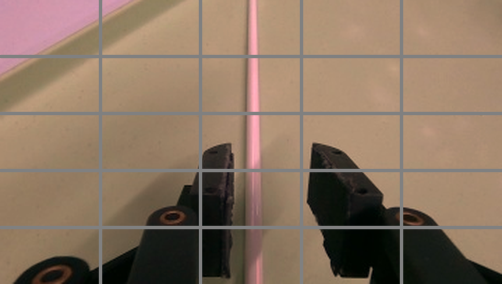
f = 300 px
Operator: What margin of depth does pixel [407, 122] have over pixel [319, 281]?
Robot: 0.046 metres
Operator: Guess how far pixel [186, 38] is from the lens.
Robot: 0.166 metres
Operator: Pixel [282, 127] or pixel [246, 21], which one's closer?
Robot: pixel [282, 127]
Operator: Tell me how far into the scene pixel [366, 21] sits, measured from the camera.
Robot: 0.200 metres
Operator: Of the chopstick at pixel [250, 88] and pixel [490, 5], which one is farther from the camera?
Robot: pixel [490, 5]
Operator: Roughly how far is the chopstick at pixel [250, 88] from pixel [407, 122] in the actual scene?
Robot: 0.090 metres
